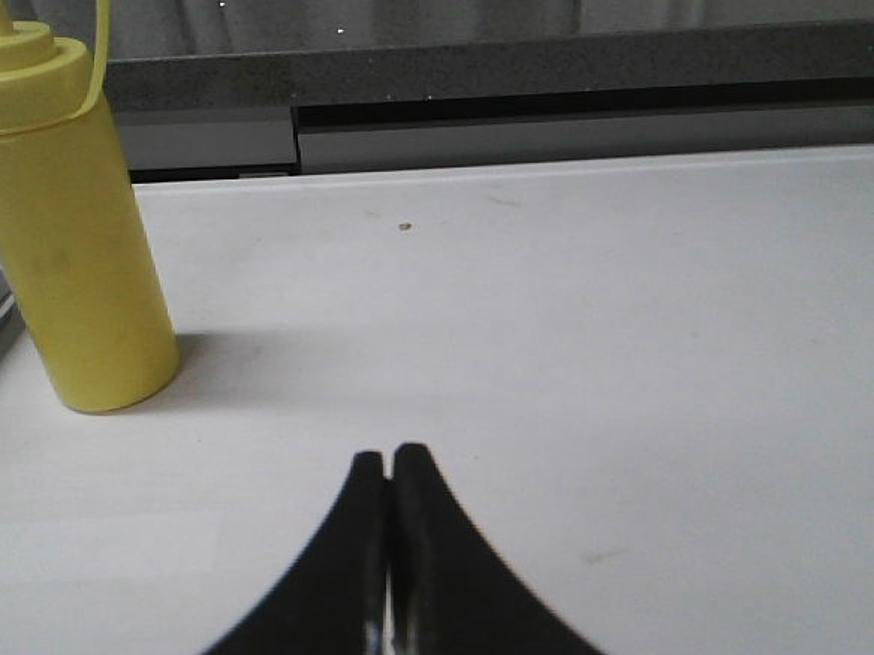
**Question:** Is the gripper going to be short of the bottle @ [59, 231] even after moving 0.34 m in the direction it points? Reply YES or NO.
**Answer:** NO.

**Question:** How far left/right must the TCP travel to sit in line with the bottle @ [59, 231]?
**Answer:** Left 0.137 m.

